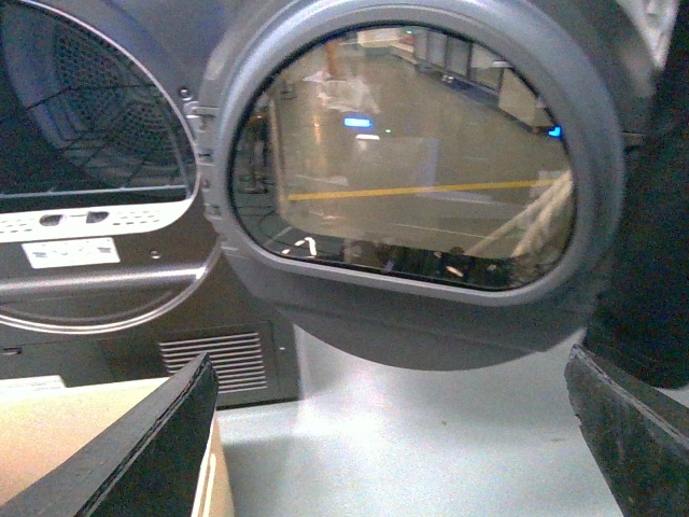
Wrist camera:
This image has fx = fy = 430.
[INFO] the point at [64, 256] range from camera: 65 centimetres
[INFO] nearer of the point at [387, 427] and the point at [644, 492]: The point at [644, 492]
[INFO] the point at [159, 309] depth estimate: 67 centimetres
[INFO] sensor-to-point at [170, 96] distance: 53 centimetres
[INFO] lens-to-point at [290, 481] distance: 68 centimetres
